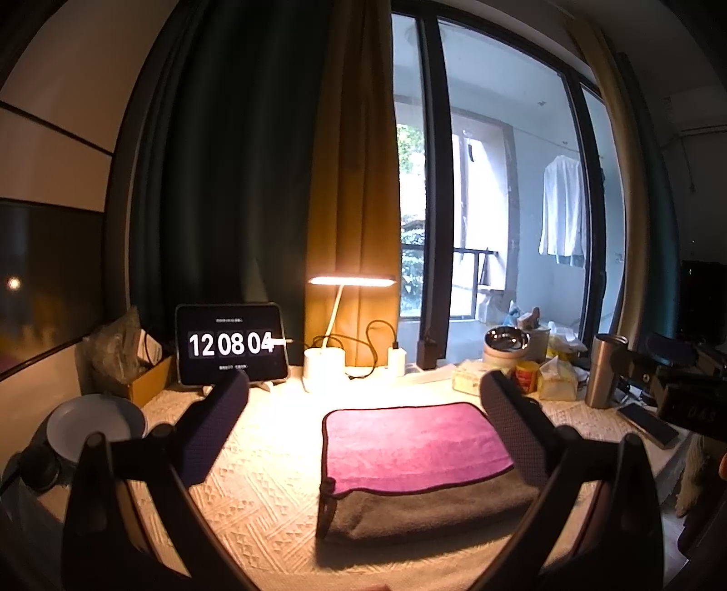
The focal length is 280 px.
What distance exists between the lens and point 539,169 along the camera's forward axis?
5.926 ft

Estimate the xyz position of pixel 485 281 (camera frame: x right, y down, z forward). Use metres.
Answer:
(1.220, -0.117, 2.517)

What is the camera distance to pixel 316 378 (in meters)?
0.599

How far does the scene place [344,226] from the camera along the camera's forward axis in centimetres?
61.5

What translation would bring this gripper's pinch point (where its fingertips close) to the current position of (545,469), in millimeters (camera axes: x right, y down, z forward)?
(53, 16, -76)

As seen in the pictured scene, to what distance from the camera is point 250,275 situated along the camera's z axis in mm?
596

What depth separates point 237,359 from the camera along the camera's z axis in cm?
55.0

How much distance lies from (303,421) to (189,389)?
26.7 cm

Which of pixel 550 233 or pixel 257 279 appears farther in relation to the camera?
pixel 550 233

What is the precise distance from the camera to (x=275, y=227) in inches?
24.06

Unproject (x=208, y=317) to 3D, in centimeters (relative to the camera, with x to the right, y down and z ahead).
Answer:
(-33.6, 5.2, 54.8)

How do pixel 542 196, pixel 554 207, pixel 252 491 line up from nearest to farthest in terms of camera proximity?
pixel 252 491 < pixel 554 207 < pixel 542 196

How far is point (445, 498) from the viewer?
0.260 metres

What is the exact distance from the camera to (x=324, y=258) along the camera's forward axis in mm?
624

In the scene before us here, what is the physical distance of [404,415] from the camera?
18.87 inches

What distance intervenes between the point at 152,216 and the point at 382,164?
1.849ft

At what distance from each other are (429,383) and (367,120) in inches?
25.26

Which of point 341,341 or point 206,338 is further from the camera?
point 341,341

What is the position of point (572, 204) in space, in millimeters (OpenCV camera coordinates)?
(1522, -639, 1497)

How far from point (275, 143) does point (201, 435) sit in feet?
2.133

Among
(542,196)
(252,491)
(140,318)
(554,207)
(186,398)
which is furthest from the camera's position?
(542,196)

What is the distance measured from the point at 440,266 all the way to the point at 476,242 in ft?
6.453

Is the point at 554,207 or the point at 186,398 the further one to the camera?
the point at 554,207

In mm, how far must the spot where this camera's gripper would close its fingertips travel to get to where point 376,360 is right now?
581

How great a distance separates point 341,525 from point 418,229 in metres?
0.805

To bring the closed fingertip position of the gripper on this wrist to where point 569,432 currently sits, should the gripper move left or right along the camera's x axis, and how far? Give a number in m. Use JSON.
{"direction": "right", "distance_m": 0.065}

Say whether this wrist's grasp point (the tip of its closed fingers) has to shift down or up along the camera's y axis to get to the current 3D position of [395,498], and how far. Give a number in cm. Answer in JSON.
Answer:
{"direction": "down", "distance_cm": 21.1}
